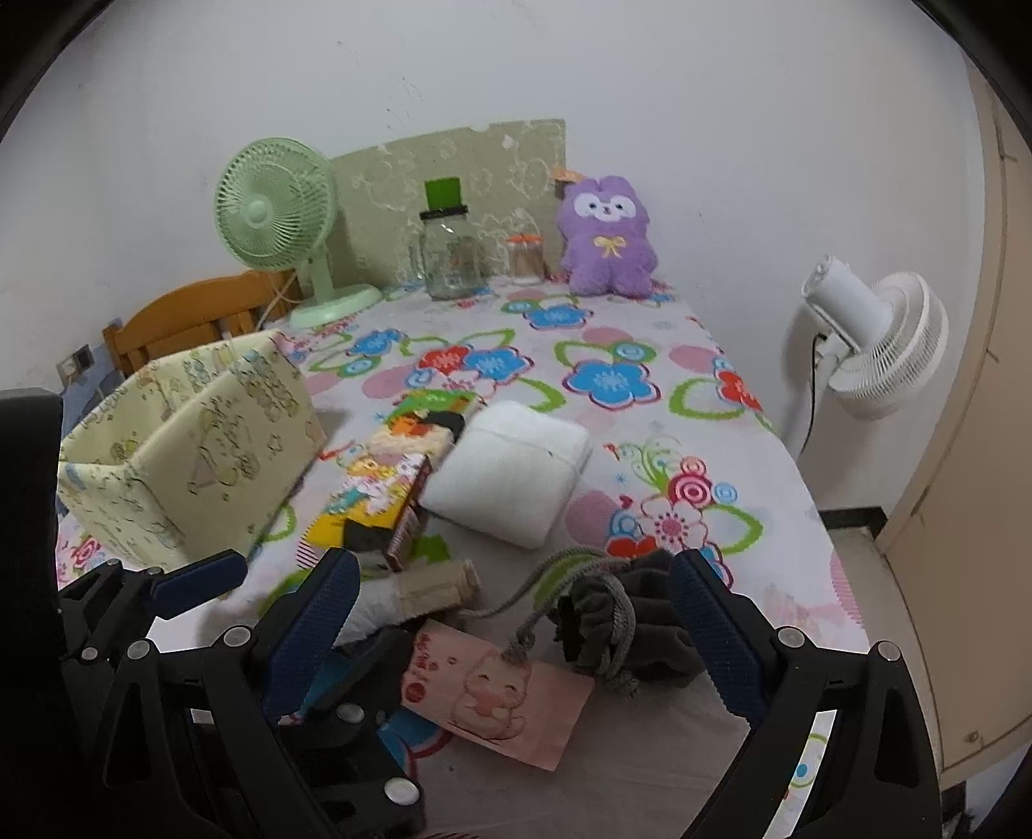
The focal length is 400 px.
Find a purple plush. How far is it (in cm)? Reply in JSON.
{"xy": [604, 219], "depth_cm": 48.9}
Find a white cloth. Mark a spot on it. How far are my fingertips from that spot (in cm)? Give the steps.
Where the fingertips would meet: pixel (516, 552), depth ~ 12.9 cm
White cloth: pixel (507, 482), depth ~ 20.4 cm
Ahead = object depth - fingertip depth = 20.4 - 12.9 = 7.5 cm
Right of the fingertips ~ -0.4 cm
Down from the fingertips ~ -1.6 cm
Distance = sqrt(ahead**2 + right**2 + down**2) = sqrt(7.5**2 + (-0.4)**2 + (-1.6)**2) = 7.7 cm
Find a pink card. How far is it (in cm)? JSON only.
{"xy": [521, 712], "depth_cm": 12.0}
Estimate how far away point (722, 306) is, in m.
0.63
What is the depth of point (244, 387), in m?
0.19
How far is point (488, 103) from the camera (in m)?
0.48
